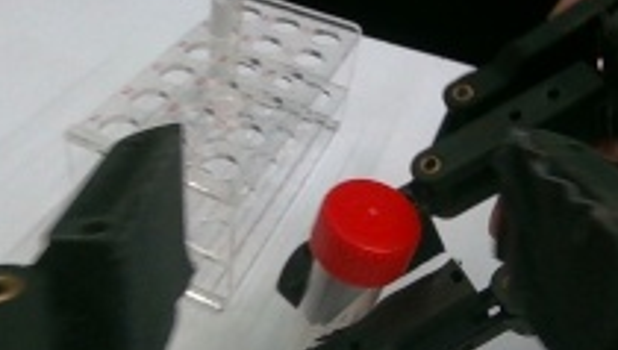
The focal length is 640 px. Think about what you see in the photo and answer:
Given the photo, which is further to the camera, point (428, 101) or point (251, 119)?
point (428, 101)

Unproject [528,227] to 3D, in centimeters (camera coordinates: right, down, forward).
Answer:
(3.2, 0.8, 9.6)

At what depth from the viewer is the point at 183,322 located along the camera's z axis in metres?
0.28

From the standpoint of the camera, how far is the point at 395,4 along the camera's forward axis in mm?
913

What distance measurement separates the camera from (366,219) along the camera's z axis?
5.17 inches

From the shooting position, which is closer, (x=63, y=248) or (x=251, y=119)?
(x=63, y=248)

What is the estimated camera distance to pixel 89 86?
400 mm

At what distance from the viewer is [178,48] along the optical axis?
0.32m

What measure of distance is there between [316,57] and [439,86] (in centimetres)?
14.8

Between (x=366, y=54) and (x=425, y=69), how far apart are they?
4.4cm

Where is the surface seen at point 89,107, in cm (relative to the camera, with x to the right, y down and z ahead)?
(-13.4, -4.1, 38.4)

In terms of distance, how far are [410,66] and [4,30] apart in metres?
0.29

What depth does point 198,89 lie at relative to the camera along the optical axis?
296 mm

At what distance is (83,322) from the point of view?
77 millimetres

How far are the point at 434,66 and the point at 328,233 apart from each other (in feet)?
1.20

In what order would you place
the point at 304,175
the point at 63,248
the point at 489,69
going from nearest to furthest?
the point at 63,248, the point at 489,69, the point at 304,175

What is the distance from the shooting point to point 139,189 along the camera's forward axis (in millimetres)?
83

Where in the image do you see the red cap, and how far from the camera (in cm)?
[366,233], 12.9 cm
